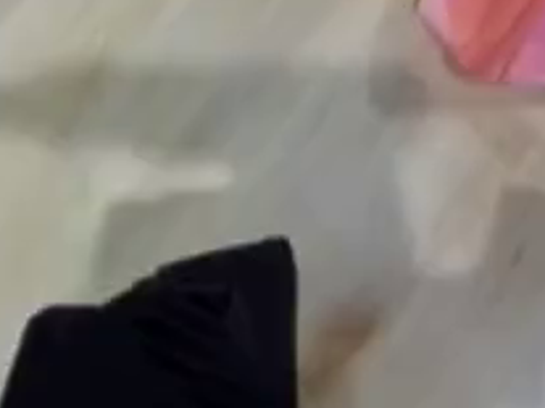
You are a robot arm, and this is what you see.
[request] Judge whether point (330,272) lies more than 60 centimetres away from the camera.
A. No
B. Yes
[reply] A. No
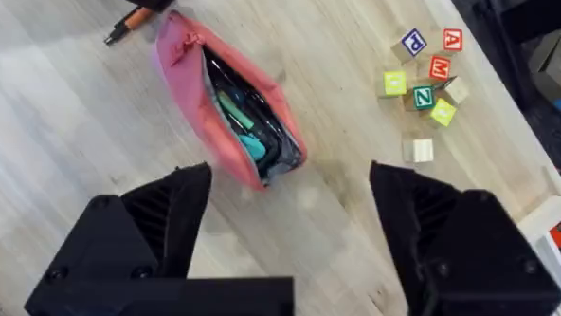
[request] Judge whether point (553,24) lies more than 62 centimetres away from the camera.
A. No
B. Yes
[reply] B. Yes
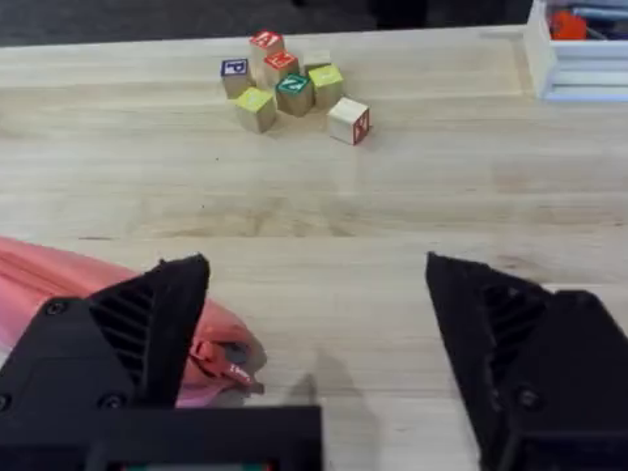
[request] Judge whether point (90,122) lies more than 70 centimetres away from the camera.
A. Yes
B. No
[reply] B. No
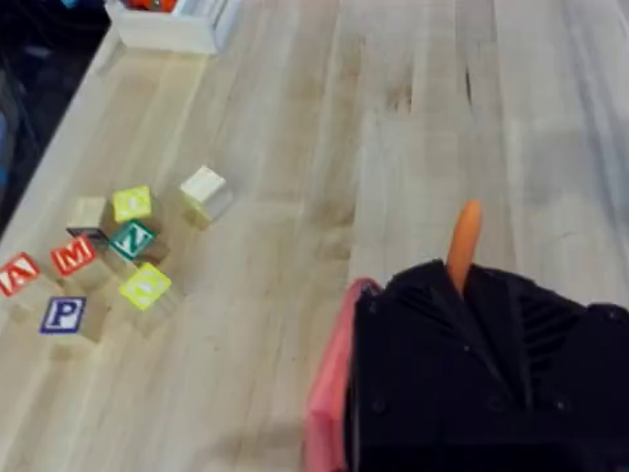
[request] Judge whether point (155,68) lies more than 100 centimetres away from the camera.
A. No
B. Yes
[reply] A. No
